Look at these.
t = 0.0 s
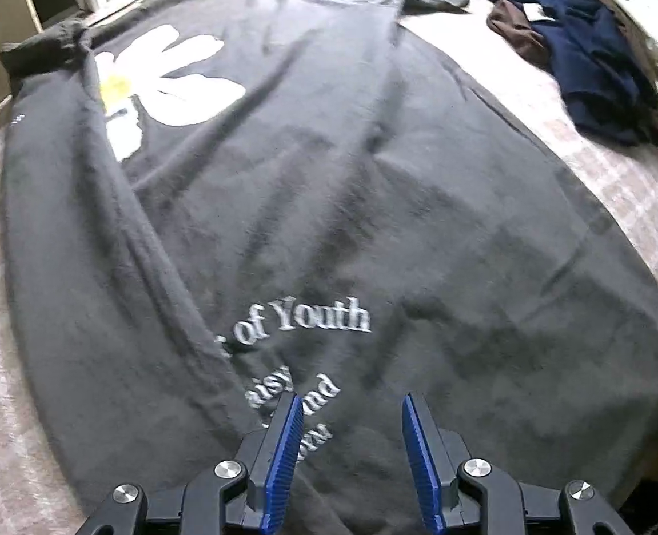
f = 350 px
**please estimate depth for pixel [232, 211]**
The z-distance from the camera to pixel [232, 211] is 0.167 m.

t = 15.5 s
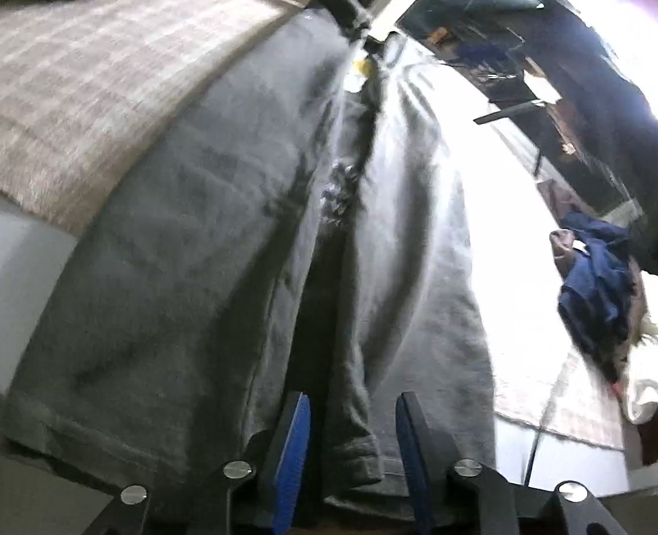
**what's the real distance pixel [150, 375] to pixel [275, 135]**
Pixel [275, 135] lies at a distance from pixel [150, 375] of about 0.186 m.

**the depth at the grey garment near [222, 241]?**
The grey garment near [222, 241] lies at roughly 0.181 m from the camera.

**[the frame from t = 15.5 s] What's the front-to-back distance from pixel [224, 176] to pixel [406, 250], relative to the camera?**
Relative to the camera, pixel [406, 250] is deeper than pixel [224, 176] by 0.046 m.

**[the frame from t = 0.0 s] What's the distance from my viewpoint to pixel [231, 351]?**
Pixel [231, 351] lies at roughly 0.142 m from the camera.

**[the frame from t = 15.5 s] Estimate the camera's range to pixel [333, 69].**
From where the picture was taken, pixel [333, 69] is about 0.349 m away.

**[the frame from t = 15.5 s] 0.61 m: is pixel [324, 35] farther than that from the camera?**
No.

